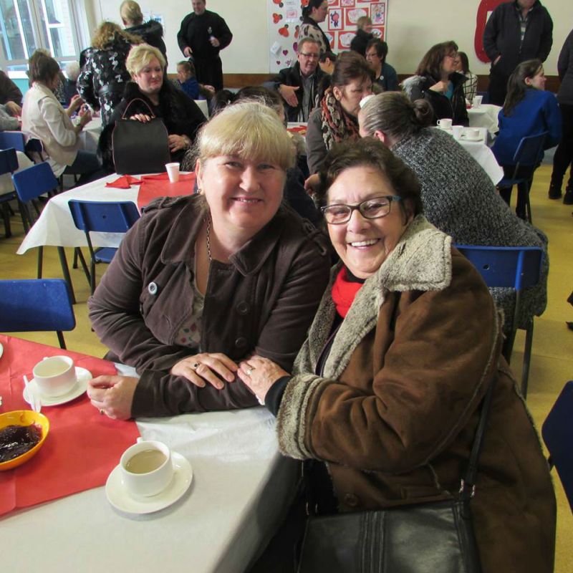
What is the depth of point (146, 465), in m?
0.853
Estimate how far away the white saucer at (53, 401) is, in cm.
110.2
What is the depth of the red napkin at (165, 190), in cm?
281.4
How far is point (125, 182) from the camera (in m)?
2.953
